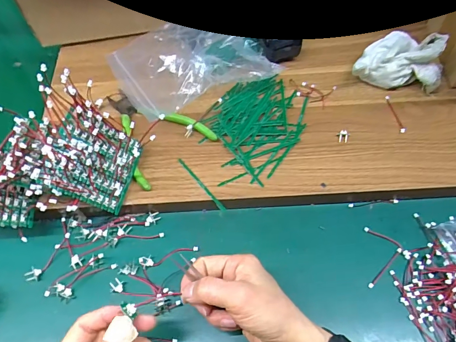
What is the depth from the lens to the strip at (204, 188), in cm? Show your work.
Edges: (180, 159), (224, 211)
Physical span parallel to the image plane ≈ 7.7 cm
Span in the image = sqrt((224 - 180)^2 + (211 - 159)^2) = 68 px
Focal length ≈ 350 px
Distance = focal length * physical span / span in the image = 350 * 7.7 / 68 = 39.6 cm
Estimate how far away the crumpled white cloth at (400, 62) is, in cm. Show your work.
Edges: (352, 66), (442, 75)
Physical span parallel to the image plane ≈ 11.1 cm
Span in the image = sqrt((442 - 352)^2 + (75 - 66)^2) = 90 px
Distance = focal length * physical span / span in the image = 350 * 11.1 / 90 = 43.2 cm
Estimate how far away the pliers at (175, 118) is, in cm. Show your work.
Edges: (105, 98), (218, 139)
Physical span parallel to the image plane ≈ 14.4 cm
Span in the image = sqrt((218 - 105)^2 + (139 - 98)^2) = 120 px
Distance = focal length * physical span / span in the image = 350 * 14.4 / 120 = 42.0 cm
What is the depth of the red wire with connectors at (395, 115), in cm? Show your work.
Edges: (387, 95), (404, 133)
Physical span parallel to the image plane ≈ 5.1 cm
Span in the image = sqrt((404 - 387)^2 + (133 - 95)^2) = 42 px
Distance = focal length * physical span / span in the image = 350 * 5.1 / 42 = 42.5 cm
